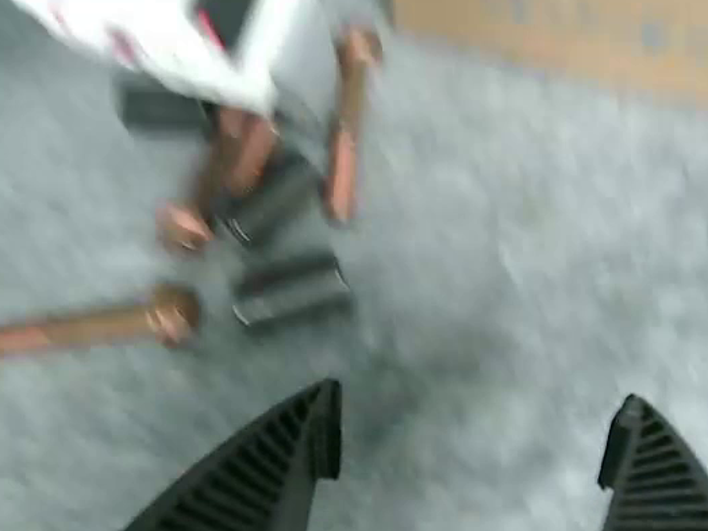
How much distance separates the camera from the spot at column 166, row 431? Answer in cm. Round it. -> 19 cm
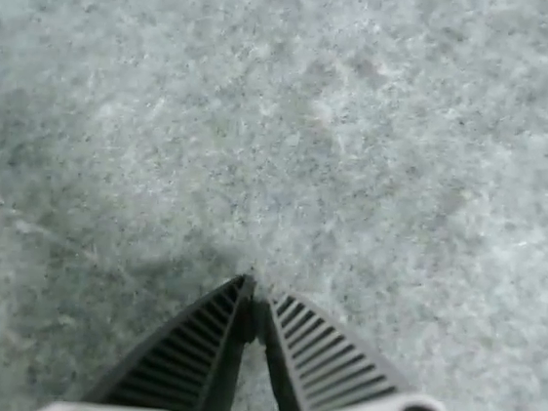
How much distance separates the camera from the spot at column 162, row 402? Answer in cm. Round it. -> 8 cm
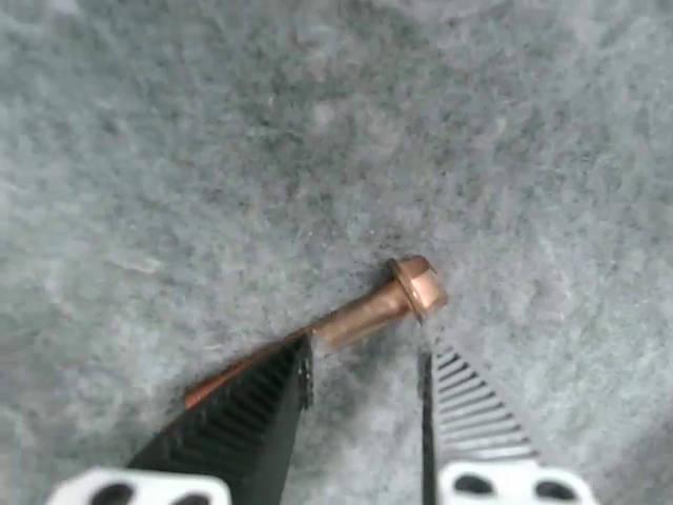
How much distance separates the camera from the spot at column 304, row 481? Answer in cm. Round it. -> 15 cm
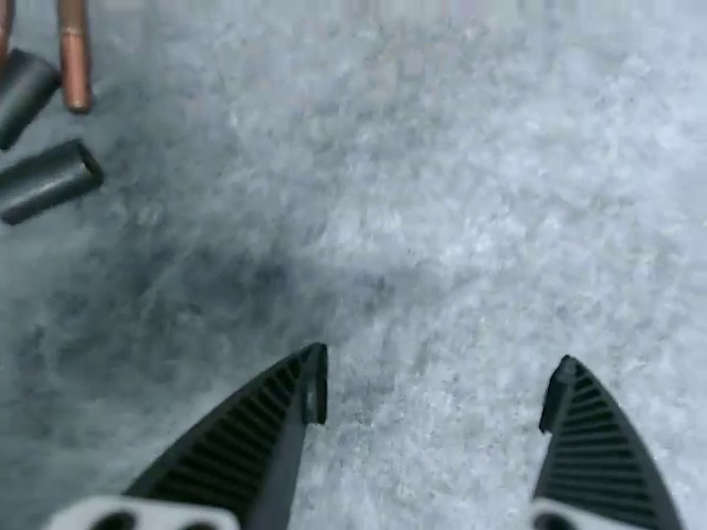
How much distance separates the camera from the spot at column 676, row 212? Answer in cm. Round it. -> 19 cm
